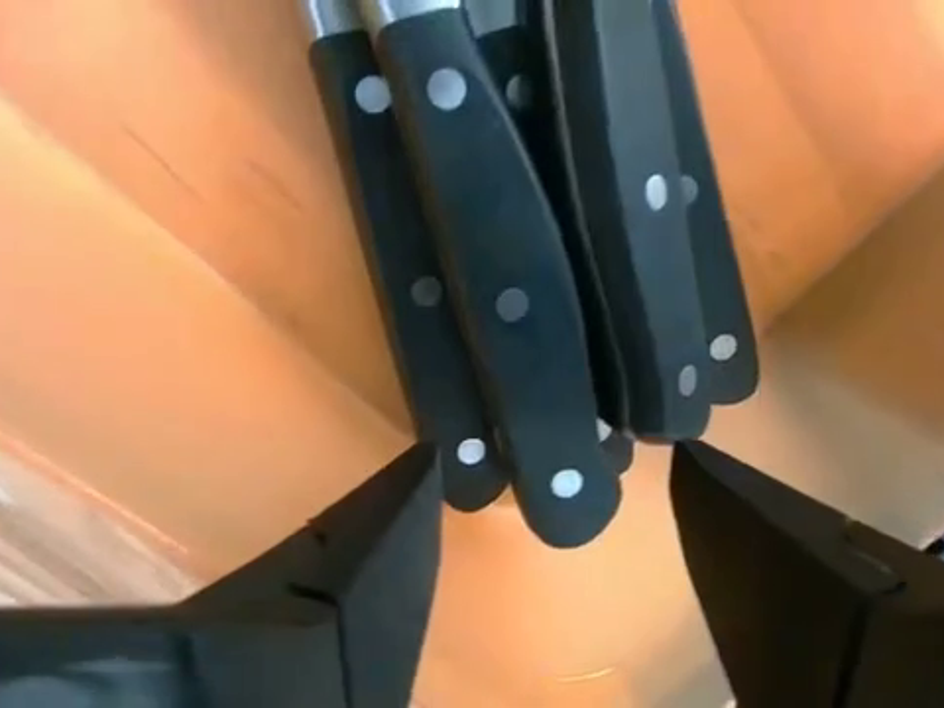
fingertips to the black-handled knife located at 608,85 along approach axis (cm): 1.1
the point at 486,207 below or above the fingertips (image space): above
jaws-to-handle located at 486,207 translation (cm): left by 1.4; up by 4.2; forward by 1.0
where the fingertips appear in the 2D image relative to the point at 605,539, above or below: above
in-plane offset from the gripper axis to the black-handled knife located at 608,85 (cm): right by 0.5; up by 6.0
